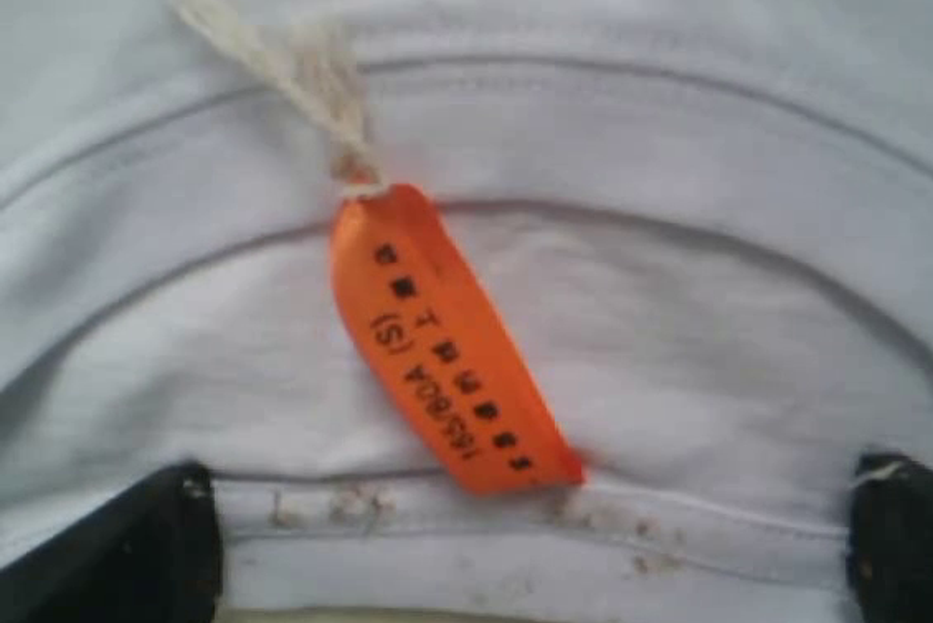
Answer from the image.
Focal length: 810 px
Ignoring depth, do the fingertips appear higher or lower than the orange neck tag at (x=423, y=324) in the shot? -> lower
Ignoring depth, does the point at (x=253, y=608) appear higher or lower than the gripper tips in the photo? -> lower
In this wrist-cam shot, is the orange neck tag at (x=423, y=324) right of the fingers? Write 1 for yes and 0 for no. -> 0
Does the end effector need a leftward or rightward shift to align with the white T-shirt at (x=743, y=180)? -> right
